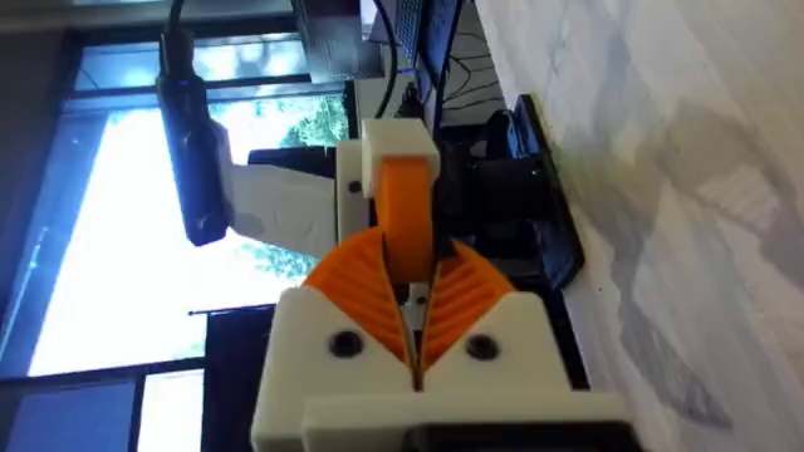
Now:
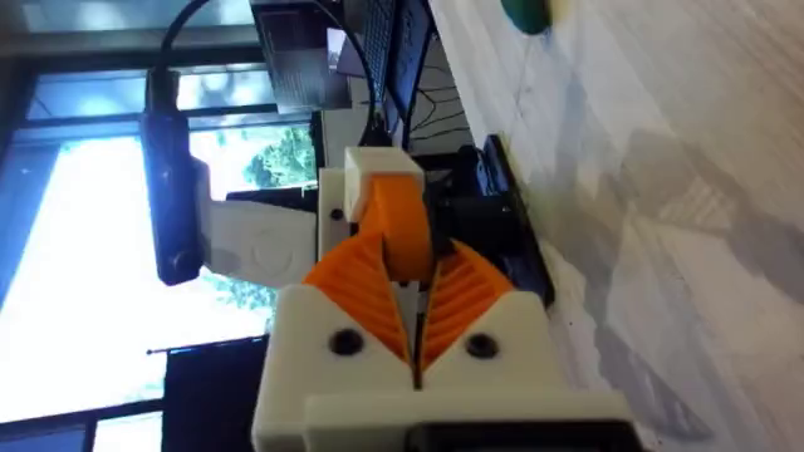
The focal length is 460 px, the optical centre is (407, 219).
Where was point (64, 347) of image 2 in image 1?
[114, 307]
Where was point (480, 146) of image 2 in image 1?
[511, 107]
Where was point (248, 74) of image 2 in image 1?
[282, 44]
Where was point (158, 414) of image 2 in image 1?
[201, 372]
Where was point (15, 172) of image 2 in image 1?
[66, 142]
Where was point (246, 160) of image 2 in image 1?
[283, 132]
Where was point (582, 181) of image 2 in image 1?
[619, 142]
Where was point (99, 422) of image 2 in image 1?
[148, 376]
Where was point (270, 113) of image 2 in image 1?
[304, 83]
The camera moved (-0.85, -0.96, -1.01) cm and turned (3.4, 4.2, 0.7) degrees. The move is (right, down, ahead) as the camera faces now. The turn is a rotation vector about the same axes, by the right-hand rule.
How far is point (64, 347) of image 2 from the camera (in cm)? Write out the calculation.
In image 1: (114, 307)
Lens distortion: small
With the camera's turn undone = (114, 307) rotated by (-3.4, -4.2, -0.7) degrees = (61, 345)
Parallax in x = 61 − 64 = -3 px, too small to triangulate
Estimated depth ≈ 211.6 cm
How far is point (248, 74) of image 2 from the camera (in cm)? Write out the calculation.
In image 1: (282, 44)
Lens distortion: small
With the camera's turn undone = (282, 44) rotated by (-3.4, -4.2, -0.7) degrees = (246, 73)
Parallax in x = 246 − 248 = -2 px, too small to triangulate
Estimated depth ≈ 299.3 cm
